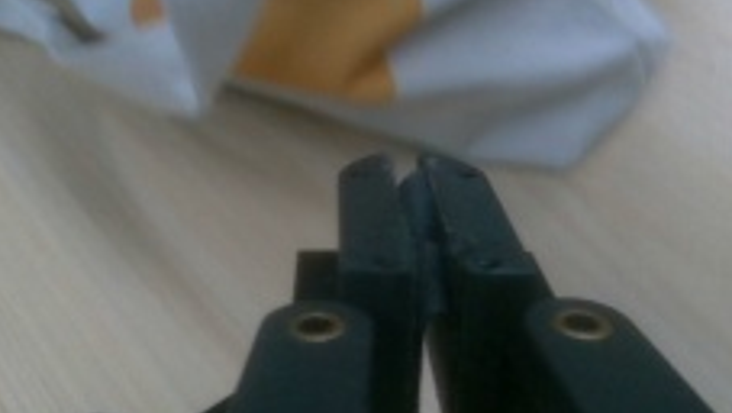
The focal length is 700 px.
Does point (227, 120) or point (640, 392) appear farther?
point (227, 120)

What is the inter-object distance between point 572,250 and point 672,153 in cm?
5.5

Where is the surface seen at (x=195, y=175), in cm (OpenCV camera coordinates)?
(-6.0, -1.1, 24.3)

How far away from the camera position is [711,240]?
23.0cm

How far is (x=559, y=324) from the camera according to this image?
0.232ft

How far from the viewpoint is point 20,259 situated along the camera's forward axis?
0.747 ft

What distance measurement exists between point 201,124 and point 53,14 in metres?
0.08

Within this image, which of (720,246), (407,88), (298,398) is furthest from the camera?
(720,246)

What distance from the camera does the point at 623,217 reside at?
23.4 centimetres

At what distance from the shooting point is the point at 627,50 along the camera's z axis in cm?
21.6

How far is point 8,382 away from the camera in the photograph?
20.8cm

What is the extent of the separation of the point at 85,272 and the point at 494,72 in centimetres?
14.3

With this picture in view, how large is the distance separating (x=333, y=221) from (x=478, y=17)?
81 millimetres

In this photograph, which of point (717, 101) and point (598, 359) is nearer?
point (598, 359)

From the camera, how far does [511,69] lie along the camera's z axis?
0.665 feet

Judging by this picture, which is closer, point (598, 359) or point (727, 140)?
point (598, 359)

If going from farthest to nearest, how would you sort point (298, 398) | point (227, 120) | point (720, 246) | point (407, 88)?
1. point (227, 120)
2. point (720, 246)
3. point (407, 88)
4. point (298, 398)

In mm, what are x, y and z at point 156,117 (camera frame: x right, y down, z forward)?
(-78, -33, 256)

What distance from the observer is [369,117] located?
21.7 cm

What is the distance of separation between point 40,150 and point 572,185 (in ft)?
0.62

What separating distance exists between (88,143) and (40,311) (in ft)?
0.21

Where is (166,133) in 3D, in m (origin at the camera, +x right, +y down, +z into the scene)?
(-0.073, -0.027, 0.252)

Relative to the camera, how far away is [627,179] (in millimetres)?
241
